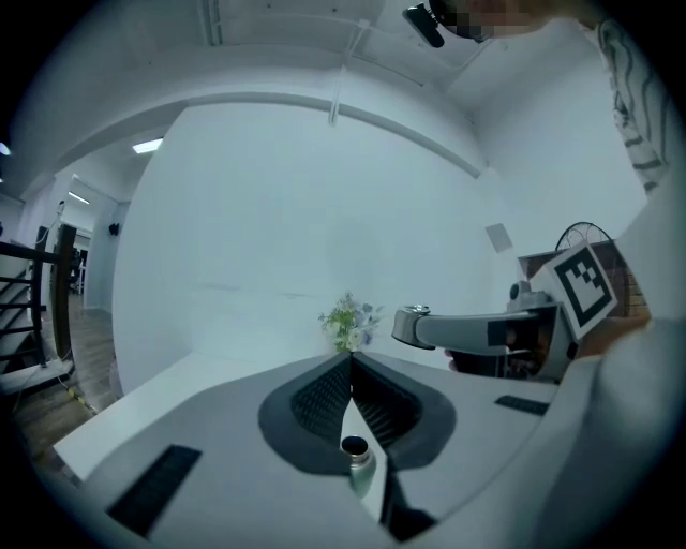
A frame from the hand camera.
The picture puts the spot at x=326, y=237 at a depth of 673 millimetres.
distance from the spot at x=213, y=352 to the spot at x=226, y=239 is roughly 463 millimetres
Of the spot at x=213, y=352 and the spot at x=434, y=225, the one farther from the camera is the spot at x=434, y=225.
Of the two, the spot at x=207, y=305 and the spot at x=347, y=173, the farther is the spot at x=347, y=173.
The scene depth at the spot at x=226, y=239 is 570 millimetres.
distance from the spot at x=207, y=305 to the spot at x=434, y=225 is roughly 1181 millimetres
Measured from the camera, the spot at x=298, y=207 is 655 millimetres away.
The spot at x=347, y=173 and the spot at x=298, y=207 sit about 316 millimetres from each other.
